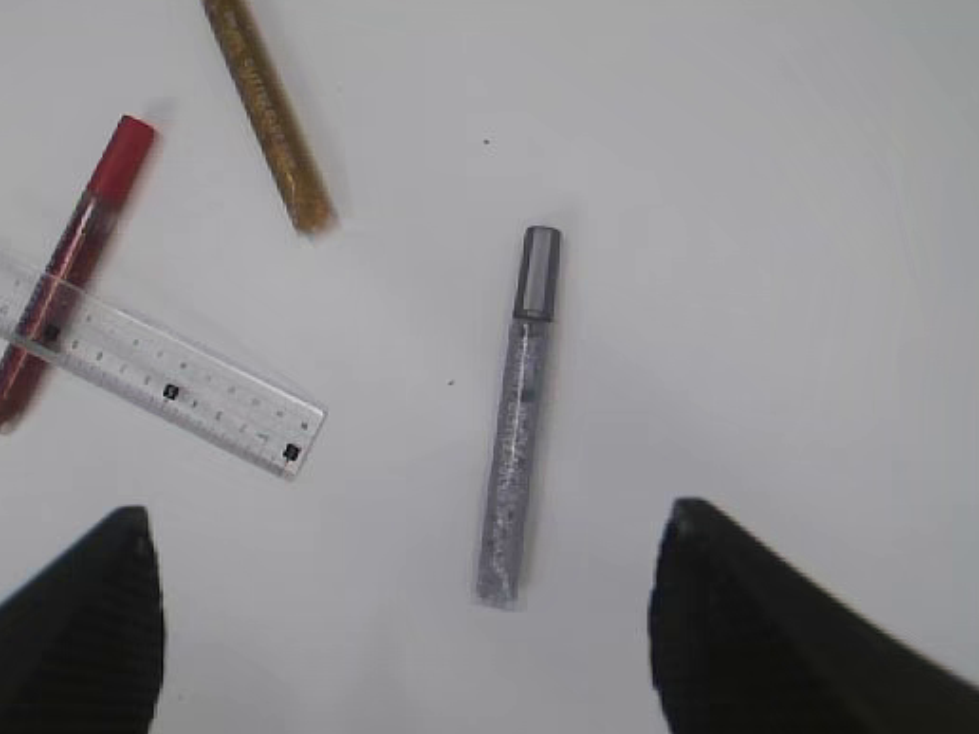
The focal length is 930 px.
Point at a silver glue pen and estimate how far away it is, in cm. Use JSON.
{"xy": [517, 418], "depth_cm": 31.2}
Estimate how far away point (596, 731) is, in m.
0.309
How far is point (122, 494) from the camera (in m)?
0.348
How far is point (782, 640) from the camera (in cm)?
8.4
